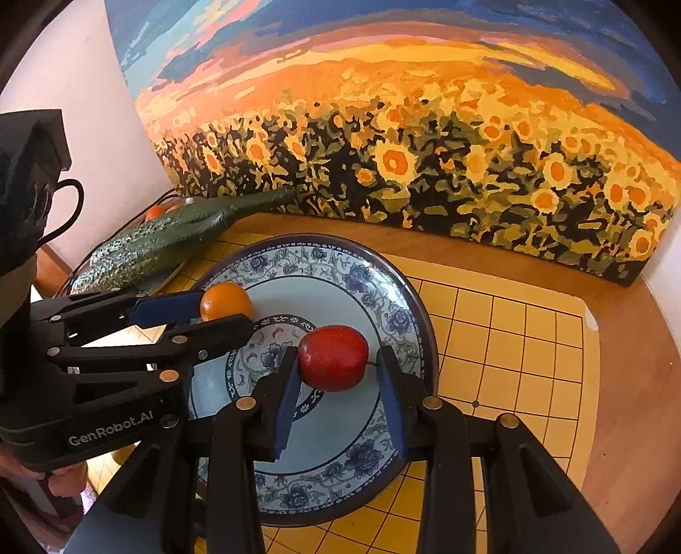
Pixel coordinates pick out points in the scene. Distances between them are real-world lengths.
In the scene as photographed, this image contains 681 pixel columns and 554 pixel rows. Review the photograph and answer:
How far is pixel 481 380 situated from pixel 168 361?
0.15 meters

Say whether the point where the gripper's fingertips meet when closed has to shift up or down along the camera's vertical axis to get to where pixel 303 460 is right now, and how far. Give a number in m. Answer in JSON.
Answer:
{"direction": "down", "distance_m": 0.051}

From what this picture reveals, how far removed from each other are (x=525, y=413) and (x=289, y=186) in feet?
0.73

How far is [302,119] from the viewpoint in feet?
0.49

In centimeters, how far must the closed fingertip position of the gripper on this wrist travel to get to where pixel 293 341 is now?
3.5

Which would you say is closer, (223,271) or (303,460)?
(303,460)

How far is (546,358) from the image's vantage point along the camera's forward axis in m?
0.11

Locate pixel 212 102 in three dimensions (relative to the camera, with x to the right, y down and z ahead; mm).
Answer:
(-105, -148, 153)

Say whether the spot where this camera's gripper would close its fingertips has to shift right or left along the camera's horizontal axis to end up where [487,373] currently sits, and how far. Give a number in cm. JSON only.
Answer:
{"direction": "right", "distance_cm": 7.7}

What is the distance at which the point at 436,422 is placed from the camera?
0.07 m

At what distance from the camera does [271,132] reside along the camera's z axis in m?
0.16

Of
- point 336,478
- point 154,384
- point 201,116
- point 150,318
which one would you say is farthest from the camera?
point 201,116

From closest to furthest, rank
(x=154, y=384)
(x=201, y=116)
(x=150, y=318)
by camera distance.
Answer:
(x=154, y=384)
(x=150, y=318)
(x=201, y=116)

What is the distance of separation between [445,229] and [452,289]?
0.05 meters

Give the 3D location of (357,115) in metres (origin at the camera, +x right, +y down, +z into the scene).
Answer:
(0.009, -0.103, 0.134)

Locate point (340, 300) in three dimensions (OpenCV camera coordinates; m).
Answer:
(-0.001, 0.008, 0.157)

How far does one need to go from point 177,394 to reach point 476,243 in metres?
0.20

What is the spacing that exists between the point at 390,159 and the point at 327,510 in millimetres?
195

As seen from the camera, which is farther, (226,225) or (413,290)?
(226,225)

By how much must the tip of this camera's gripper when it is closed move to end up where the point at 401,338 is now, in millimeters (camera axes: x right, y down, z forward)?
(30, -10, 2)

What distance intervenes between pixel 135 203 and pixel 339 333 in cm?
40.8

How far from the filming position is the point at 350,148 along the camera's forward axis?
15.5 centimetres

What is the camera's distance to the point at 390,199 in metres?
0.17

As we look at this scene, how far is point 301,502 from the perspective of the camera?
0.297ft

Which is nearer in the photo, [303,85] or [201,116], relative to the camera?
[303,85]

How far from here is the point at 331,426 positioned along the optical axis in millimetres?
117

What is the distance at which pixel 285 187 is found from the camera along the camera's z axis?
19.2 cm
